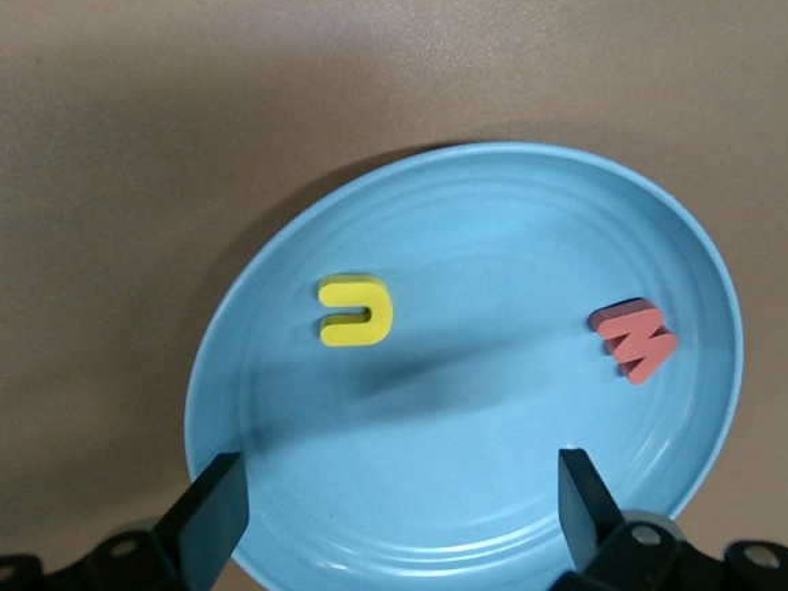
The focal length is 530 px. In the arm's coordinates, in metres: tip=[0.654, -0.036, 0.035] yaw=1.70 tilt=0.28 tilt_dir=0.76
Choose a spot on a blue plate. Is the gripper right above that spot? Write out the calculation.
Blue plate: pixel (401, 455)
Going straight down, the gripper lands at: (392, 393)
Offset right in the picture ≈ 0.002 m
Offset up in the picture ≈ -0.029 m
Picture right, in the arm's axes = (cos(yaw), sin(yaw)) = (cos(1.70), sin(1.70)) = (-0.129, 0.992)
Picture up, in the arm's axes = (-sin(yaw), cos(yaw)) = (-0.992, -0.129)
Move = offset right × picture right + offset up × picture up = 0.002 × (-0.129, 0.992) + (-0.029) × (-0.992, -0.129) = (0.029, 0.006) m
New position = tip + move = (0.654, -0.036) + (0.029, 0.006) = (0.683, -0.030) m
Length of the move = √(0.029² + 0.006²) = 0.030 m
Lined up (within 0.02 m)? 0.030 ≥ 0.02, so no
